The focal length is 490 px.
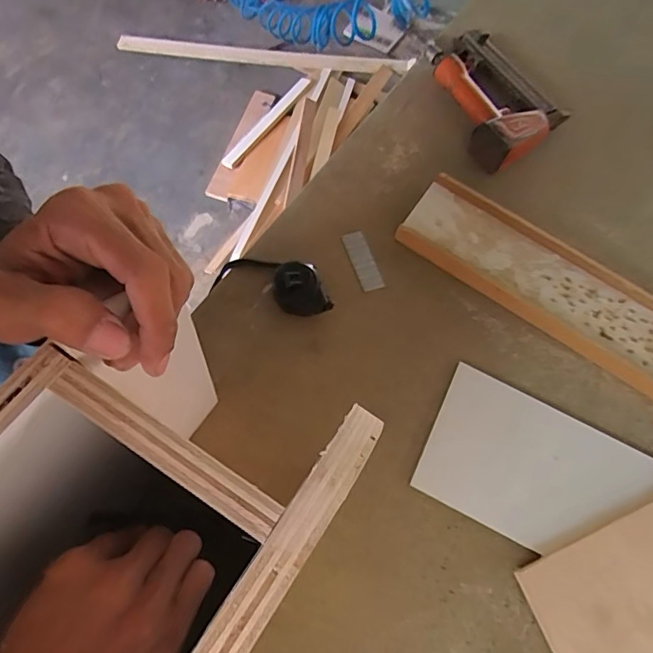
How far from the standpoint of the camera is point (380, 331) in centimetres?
59.2

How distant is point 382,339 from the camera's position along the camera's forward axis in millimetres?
587

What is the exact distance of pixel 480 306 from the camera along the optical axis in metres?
0.62

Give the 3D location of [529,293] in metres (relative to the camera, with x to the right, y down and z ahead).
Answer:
(0.254, -0.041, 0.615)

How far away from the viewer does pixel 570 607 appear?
477 mm

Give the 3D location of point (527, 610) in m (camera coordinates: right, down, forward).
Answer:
(0.201, 0.285, 0.492)

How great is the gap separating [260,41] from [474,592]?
1.83m

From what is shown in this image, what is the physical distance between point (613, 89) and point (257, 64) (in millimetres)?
1193

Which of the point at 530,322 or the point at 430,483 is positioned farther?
the point at 530,322

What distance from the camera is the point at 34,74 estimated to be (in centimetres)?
167.7

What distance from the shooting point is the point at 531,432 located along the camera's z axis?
556mm

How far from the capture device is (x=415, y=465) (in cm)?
53.6

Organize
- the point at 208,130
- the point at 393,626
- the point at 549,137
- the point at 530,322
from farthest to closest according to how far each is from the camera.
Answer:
the point at 208,130, the point at 549,137, the point at 530,322, the point at 393,626

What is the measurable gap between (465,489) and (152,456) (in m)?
0.40

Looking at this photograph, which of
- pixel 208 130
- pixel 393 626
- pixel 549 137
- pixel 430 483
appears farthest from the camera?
pixel 208 130

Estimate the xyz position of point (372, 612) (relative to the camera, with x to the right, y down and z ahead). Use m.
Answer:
(0.045, 0.280, 0.481)

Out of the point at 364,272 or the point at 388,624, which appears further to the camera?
the point at 364,272

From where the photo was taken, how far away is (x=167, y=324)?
0.22m

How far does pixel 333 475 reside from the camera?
21.5cm

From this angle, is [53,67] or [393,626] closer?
[393,626]

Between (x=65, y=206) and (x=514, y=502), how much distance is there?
50.7 centimetres

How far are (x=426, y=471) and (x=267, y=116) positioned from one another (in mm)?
1445

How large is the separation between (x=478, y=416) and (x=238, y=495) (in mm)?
397
